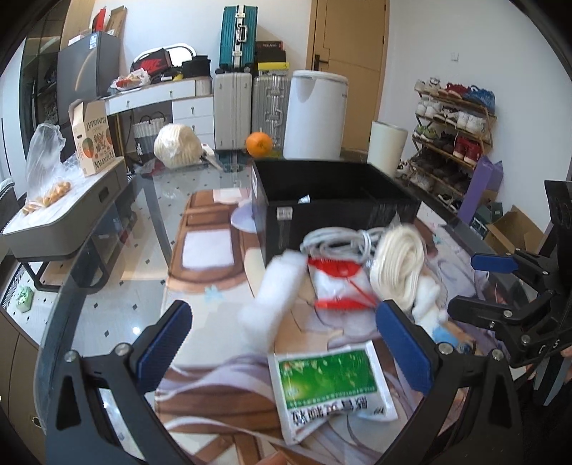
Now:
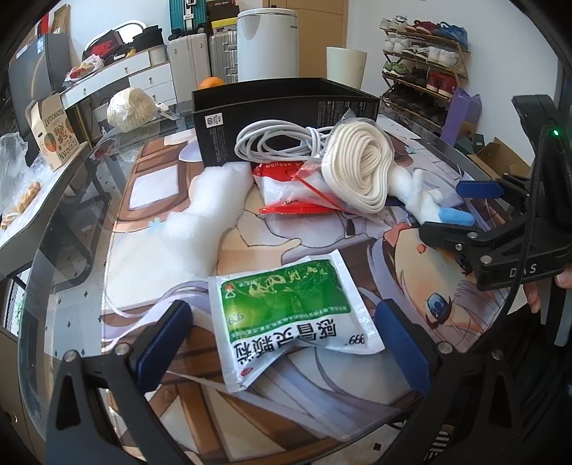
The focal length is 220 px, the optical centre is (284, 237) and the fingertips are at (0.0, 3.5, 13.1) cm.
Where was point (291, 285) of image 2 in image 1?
[336, 368]
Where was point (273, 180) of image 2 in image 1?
[327, 276]
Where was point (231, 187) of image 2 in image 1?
[295, 282]
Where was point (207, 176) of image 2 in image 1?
[276, 269]
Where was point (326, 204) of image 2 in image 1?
[367, 302]
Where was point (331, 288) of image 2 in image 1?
[365, 372]
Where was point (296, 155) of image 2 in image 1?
[347, 254]
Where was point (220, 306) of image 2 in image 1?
[279, 380]
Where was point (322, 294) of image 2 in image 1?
[359, 377]
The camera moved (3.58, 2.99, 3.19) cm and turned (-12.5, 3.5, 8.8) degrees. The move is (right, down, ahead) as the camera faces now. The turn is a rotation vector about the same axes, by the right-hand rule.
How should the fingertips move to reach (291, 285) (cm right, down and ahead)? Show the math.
Same point in image 1: (336, 368)
Lens distortion: too large to triangulate
Depth ≈ 12.1 cm
Right of the camera = (x - centre x) · depth / focal length = (291 - 284) · 12.1 / 220 = 0.4 cm
Down from the camera = (y - centre y) · depth / focal length = (285 - 237) · 12.1 / 220 = 2.6 cm
From the fingertips = (right, down, depth) - fingertips = (0.4, 2.6, 12.1) - (0.0, 3.5, 13.1) = (0.4, -0.9, -1.0) cm
If I closed now, would that point be between the fingertips? maybe
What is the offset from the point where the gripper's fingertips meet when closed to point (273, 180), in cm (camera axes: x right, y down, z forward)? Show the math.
Same point in image 1: (327, 276)
Lens distortion: small
Corrected for the turn = (327, 276) rotated by (12.5, -3.5, -8.8) degrees = (314, 222)
Disparity in y = 222 - 180 = 42 px
Pixels from centre = 222 - 237 = -15 px
Depth = (focal length · move down - pixels from centre · move ahead) / disparity = (220 · 2.99 - (-15) · 3.19) / 42 = (657.8 - (-47.85)) / 42 = 705.65 / 42 = 16.8 cm
Right of the camera ≈ -0.9 cm
Down from the camera ≈ -4.5 cm
From the fingertips = (right, down, depth) - fingertips = (-0.9, -4.5, 16.8) - (0.0, 3.5, 13.1) = (-0.9, -8.0, 3.7) cm
If I closed now, would that point be between the fingertips? no
